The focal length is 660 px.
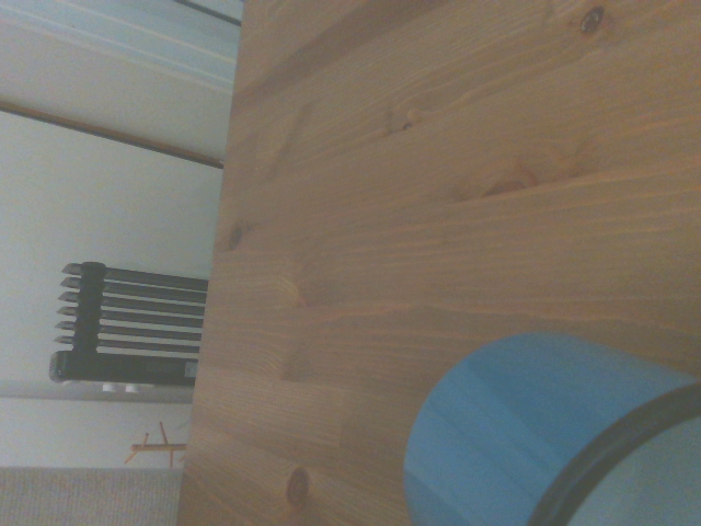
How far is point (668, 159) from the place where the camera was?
0.216 meters

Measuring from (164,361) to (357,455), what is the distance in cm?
149.1

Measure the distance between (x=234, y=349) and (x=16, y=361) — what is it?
1539 millimetres

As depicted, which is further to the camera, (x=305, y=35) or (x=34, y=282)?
(x=34, y=282)

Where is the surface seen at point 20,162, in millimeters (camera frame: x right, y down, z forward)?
(-948, -289, 1932)

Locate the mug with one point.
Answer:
[515,432]

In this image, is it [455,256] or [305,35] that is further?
[305,35]

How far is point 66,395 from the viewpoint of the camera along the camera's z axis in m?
1.795

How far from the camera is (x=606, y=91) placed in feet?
0.792

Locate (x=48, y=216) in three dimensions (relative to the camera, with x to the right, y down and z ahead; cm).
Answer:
(-86.1, -13.3, 192.0)

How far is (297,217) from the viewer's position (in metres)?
0.428

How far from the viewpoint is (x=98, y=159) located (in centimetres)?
202.3

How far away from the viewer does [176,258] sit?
2.039m

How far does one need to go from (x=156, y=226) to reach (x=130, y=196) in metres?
0.116

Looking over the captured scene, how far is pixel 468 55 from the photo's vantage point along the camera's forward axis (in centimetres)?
31.1

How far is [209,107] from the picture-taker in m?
1.881

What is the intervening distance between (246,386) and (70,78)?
62.90 inches

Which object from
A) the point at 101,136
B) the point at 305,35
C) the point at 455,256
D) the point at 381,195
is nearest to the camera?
the point at 455,256
